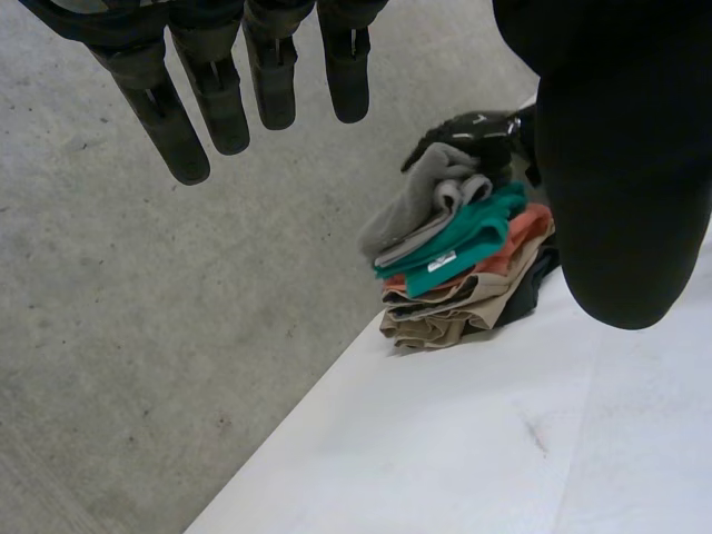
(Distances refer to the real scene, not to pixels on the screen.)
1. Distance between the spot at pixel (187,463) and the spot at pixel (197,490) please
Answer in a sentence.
It's about 4.3 centimeters.
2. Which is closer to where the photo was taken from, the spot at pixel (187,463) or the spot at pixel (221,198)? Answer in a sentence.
The spot at pixel (187,463) is nearer.
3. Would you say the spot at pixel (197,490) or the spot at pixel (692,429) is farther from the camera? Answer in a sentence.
The spot at pixel (197,490) is more distant.
